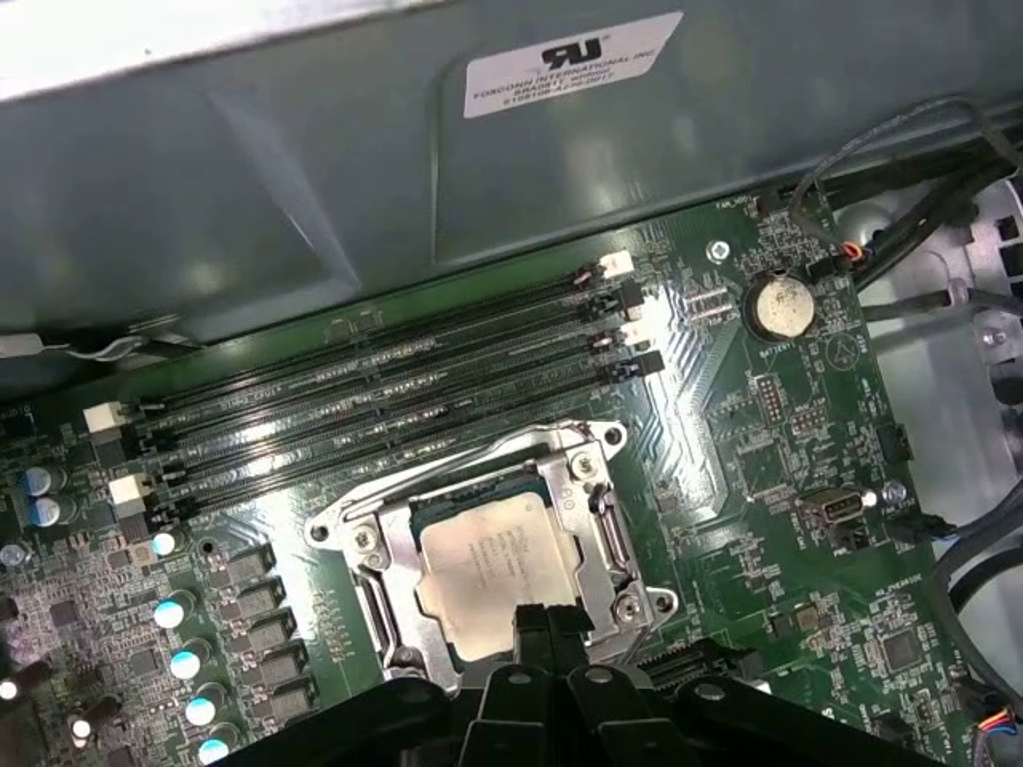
How far off is the cpu cover from whoever took this picture?
7.6 in.
Do you know how wide the coin battery is?
0.9 in.
what is distance of the coin battery to the camera
8.0 in.
